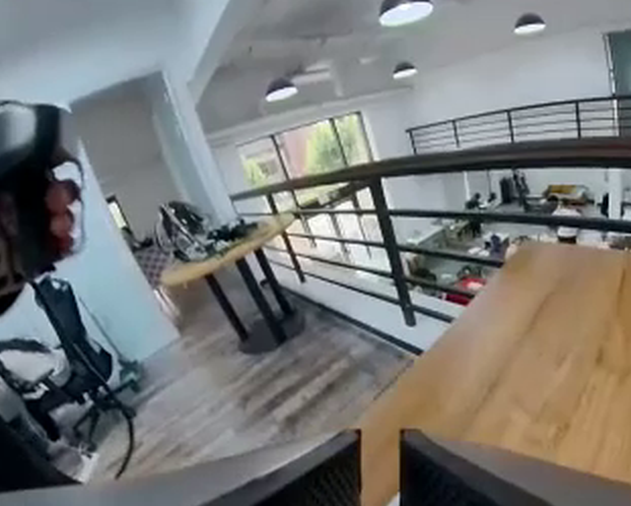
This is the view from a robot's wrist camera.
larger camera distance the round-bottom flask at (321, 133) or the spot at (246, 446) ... not in the image
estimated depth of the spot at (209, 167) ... 9 feet
